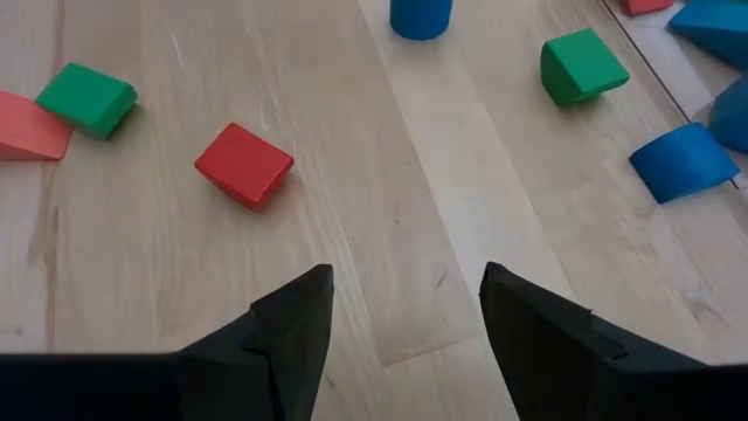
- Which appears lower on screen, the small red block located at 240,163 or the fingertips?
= the fingertips
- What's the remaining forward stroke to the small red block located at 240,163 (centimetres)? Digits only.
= 8.1
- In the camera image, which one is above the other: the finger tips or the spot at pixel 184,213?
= the spot at pixel 184,213
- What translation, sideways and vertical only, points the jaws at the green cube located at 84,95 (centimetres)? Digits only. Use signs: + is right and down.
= -16.3, -4.4
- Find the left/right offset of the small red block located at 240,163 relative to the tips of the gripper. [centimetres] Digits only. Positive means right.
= -7.6
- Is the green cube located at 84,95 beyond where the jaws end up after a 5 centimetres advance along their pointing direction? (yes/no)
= yes
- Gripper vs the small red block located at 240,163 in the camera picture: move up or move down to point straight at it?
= up
